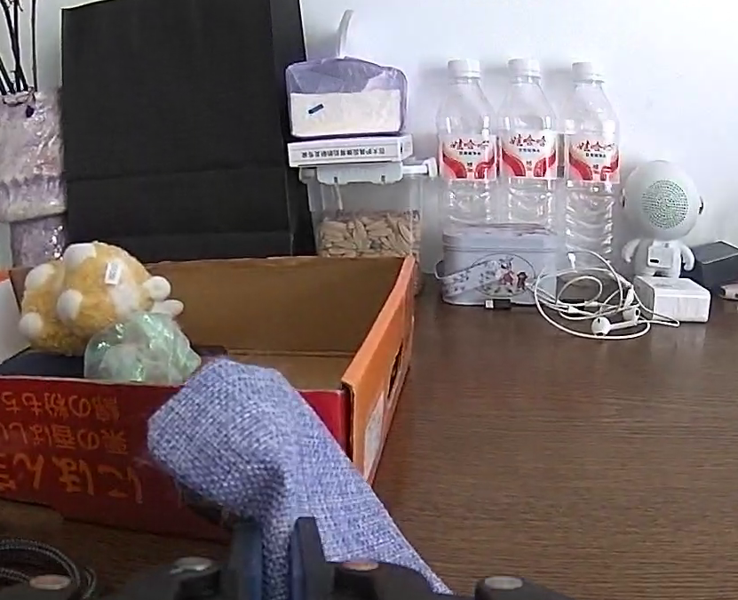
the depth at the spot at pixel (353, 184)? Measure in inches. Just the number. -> 23.5
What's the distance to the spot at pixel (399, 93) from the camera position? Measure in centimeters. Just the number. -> 56.6
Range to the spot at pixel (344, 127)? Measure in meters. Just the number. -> 0.571
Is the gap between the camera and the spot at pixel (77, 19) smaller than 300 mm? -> No
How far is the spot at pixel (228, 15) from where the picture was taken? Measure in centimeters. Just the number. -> 58.4
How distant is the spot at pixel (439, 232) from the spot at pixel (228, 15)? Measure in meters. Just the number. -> 0.294
